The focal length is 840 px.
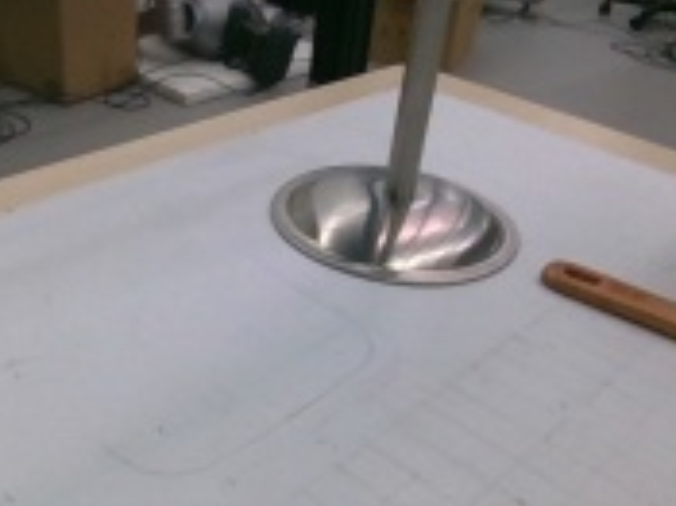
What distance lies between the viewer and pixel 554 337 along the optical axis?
0.434m

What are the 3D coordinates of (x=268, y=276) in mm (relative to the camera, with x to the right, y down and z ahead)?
(-38, 13, 451)

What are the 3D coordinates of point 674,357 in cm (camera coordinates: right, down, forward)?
(16.6, 5.3, 43.5)

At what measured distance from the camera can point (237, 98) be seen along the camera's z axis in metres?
2.457

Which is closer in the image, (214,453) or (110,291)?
(214,453)

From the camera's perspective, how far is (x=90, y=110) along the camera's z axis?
2331 mm

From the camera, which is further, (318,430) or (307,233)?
(307,233)

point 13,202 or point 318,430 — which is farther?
point 13,202

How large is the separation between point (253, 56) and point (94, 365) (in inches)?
89.70

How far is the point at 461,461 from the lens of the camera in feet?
1.132

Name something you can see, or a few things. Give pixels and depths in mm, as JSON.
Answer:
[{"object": "spatula handle", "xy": [639, 303], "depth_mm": 456}]

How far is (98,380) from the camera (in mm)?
359

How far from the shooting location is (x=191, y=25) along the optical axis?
104.33 inches

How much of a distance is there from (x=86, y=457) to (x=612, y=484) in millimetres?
210

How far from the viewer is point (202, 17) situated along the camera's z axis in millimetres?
2635

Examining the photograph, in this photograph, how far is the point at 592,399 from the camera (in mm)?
394

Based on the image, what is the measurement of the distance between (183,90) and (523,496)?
2.244 m

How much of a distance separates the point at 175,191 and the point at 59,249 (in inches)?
3.94
